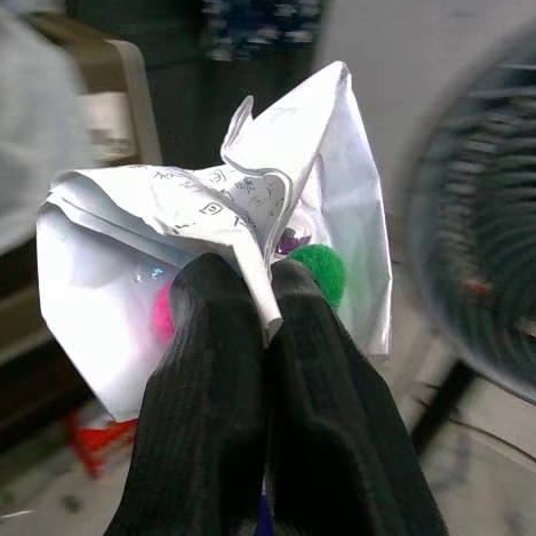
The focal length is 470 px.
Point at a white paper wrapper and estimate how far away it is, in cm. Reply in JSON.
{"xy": [118, 228], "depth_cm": 10.9}
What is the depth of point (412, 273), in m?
0.339
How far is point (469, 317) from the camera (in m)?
0.331
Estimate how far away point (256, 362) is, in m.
0.064
